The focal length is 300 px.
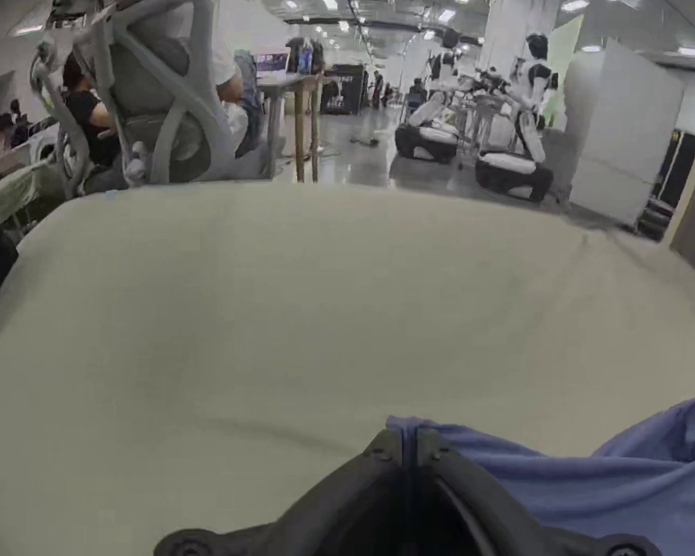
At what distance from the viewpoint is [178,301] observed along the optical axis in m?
0.316

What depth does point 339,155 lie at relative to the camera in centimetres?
311.0

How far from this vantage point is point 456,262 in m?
0.401

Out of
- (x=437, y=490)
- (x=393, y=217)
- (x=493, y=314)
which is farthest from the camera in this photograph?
(x=393, y=217)

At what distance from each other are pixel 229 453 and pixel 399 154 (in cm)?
343.0

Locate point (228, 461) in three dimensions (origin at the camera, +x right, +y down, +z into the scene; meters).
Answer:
(-0.088, 0.122, 0.178)

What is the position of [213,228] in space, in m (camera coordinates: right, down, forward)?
(-0.218, -0.081, 0.465)

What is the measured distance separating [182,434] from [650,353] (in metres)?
0.525

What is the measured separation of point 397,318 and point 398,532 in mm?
236

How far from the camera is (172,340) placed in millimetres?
269

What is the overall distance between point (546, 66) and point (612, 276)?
2.461 m

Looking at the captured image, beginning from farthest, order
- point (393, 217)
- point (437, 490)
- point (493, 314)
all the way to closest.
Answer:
point (393, 217) > point (493, 314) > point (437, 490)

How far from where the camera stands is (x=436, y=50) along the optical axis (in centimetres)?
261.6

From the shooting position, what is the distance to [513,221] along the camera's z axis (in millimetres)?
565

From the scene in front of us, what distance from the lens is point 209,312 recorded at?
0.303m

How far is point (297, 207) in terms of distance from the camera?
0.534m

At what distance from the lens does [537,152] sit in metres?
2.248

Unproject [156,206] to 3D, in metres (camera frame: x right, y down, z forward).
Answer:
(-0.400, -0.152, 0.557)

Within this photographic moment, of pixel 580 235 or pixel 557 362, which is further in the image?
pixel 580 235

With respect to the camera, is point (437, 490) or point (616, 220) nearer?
point (437, 490)

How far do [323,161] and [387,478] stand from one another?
307.1cm

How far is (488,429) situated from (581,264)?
41.7 cm

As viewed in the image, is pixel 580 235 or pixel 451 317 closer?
pixel 451 317
